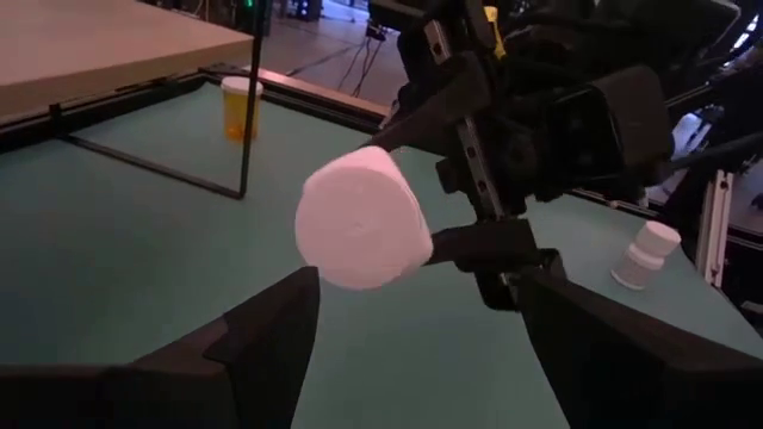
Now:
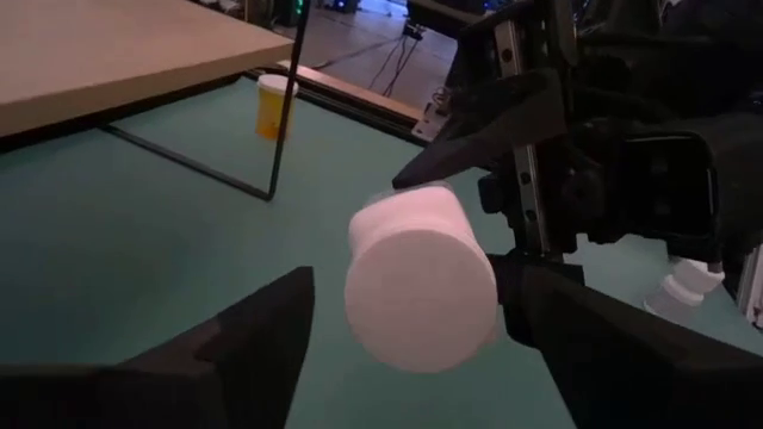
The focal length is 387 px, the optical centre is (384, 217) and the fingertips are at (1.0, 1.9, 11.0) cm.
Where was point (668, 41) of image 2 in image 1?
[592, 24]
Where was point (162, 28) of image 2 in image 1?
[118, 26]
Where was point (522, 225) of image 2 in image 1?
[478, 197]
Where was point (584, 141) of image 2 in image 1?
[518, 113]
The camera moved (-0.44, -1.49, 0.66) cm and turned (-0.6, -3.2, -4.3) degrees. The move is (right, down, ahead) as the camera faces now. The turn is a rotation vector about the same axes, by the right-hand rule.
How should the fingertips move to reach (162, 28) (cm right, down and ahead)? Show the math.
Same point in image 1: (118, 26)
Lens distortion: small
With the camera's turn undone = (118, 26) rotated by (0.6, 3.2, 4.3) degrees = (162, 10)
Disparity in y = 10 − 28 = -18 px
Pixels from centre = 10 − 217 = -207 px
Depth = (focal length × move down − pixels from centre × move ahead) / disparity = (387 × (-1.49) − (-207) × 0.66) / (-18) = (-576.63 − (-136.62)) / (-18) = -440.01 / (-18) = 24.4 cm
Right of the camera ≈ -14.2 cm
Down from the camera ≈ -12.1 cm
From the fingertips = (right, down, depth) − fingertips = (-14.2, -12.1, 24.4) − (1.0, 1.9, 11.0) = (-15.2, -14.0, 13.4) cm
If I closed now, would that point be between the fingertips? no
